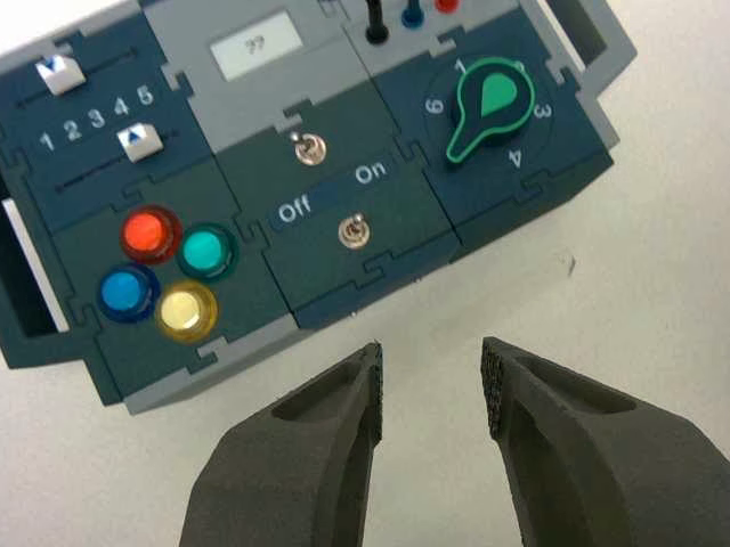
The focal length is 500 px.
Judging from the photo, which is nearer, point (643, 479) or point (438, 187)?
point (643, 479)

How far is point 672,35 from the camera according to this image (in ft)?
1.205

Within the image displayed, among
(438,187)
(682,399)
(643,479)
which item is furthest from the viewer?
(682,399)

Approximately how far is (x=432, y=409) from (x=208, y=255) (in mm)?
182

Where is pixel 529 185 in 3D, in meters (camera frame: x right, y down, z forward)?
(0.092, -0.049, 0.269)

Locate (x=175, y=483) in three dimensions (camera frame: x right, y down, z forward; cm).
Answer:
(-12.9, 14.4, 34.4)

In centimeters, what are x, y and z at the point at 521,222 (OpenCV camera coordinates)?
(11.4, -3.7, 35.1)

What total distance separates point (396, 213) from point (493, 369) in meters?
0.159

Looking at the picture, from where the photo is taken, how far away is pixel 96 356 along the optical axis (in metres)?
0.271

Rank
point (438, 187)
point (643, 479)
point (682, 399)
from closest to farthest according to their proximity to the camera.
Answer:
1. point (643, 479)
2. point (438, 187)
3. point (682, 399)

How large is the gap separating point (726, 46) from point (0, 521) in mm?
629

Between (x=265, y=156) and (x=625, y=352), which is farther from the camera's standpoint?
(x=625, y=352)

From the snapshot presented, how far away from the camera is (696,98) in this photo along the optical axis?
360 millimetres

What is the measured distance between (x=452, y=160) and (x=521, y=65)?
77 millimetres

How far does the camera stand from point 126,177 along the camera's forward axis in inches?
11.12

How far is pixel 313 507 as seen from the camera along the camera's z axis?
6.9 cm

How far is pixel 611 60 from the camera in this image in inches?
10.90

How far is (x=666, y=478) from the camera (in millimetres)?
67

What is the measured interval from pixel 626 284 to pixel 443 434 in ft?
0.561

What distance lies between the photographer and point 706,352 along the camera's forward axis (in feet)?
1.099

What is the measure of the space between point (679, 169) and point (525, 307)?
0.521 ft

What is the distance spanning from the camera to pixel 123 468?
0.347m

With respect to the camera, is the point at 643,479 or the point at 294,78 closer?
the point at 643,479
